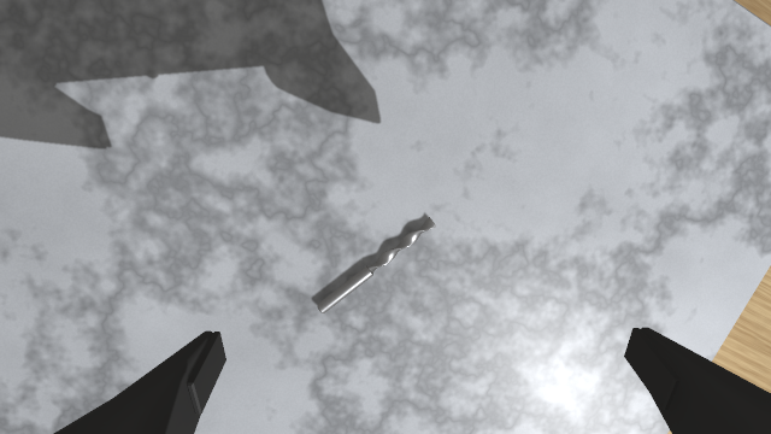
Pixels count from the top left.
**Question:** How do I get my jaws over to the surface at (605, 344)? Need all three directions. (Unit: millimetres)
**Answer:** Move the gripper 94 mm to the right, 66 mm down and 71 mm forward.

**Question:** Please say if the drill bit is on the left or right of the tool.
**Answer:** The answer is left.

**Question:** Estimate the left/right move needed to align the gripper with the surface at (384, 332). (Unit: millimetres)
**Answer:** Probably 10 mm to the left.

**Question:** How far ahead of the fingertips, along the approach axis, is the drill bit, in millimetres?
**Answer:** The drill bit is 68 mm ahead.

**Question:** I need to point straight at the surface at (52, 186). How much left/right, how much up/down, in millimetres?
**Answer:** 137 mm to the left and 15 mm up.

